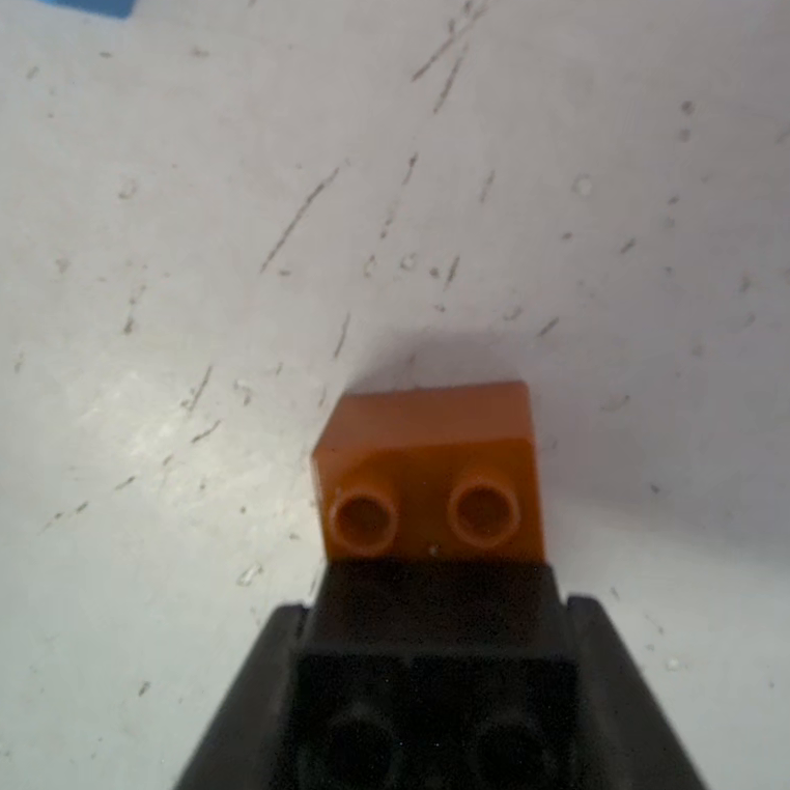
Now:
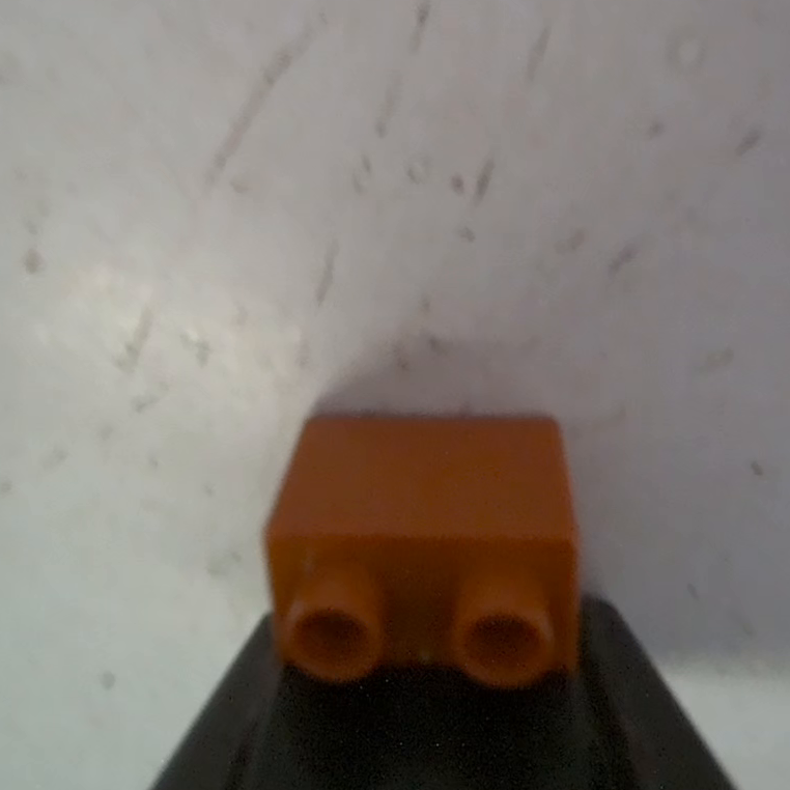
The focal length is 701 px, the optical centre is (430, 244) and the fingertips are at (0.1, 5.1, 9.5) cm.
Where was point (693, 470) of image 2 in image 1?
[608, 487]
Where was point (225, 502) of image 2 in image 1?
[255, 518]
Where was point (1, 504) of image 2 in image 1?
[76, 523]
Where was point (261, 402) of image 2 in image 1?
[287, 435]
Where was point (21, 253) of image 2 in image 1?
[122, 320]
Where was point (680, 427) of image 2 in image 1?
[597, 453]
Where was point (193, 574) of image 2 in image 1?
[223, 585]
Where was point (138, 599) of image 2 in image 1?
[177, 608]
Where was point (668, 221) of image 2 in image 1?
[578, 300]
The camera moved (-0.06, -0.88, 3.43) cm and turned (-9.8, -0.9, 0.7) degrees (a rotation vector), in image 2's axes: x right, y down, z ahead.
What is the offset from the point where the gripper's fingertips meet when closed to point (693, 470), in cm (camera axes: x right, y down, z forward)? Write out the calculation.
Same point in image 1: (608, 487)
Lens distortion: small
With the camera's turn undone = (608, 487) rotated by (9.8, 0.9, -0.7) degrees = (614, 358)
Parallax in y = 358 - 470 = -112 px
Pixels from centre = 358 - 244 = 114 px
Depth = (focal length · move down - pixels from centre · move ahead) / parallax = (701 · (-0.88) - 114 · 3.43) / (-112) = (-616.88 - 391.02) / (-112) = -1007.9 / (-112) = 9.0 cm
Right of the camera ≈ 3.4 cm
Down from the camera ≈ 2.7 cm
From the fingertips = (right, down, depth) - fingertips = (3.4, 2.7, 9.0) - (0.1, 5.1, 9.5) = (3.3, -2.4, -0.5) cm
Would the fingertips close on that exact spot? no
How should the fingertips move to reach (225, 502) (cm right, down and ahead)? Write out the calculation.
Same point in image 1: (255, 518)
Lens distortion: small
With the camera's turn undone = (255, 518) rotated by (9.8, 0.9, -0.7) degrees = (277, 388)
Parallax in y = 388 - 502 = -114 px
Pixels from centre = 388 - 244 = 144 px
Depth = (focal length · move down - pixels from centre · move ahead) / parallax = (701 · (-0.88) - 144 · 3.43) / (-114) = (-616.88 - 493.92) / (-114) = -1110.8 / (-114) = 9.7 cm
Right of the camera ≈ -2.9 cm
Down from the camera ≈ 3.4 cm
From the fingertips = (right, down, depth) - fingertips = (-2.9, 3.4, 9.7) - (0.1, 5.1, 9.5) = (-3.0, -1.7, 0.2) cm
Would the fingertips close on that exact spot? maybe
